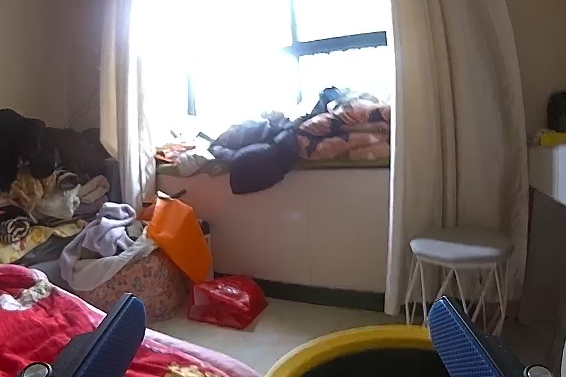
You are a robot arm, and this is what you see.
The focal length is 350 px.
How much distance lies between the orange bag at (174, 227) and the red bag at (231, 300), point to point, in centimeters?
I'd say 42.5 cm.
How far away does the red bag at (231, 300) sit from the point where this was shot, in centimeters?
Estimated at 151.8 cm.
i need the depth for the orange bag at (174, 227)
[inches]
Close to 61.8 in.
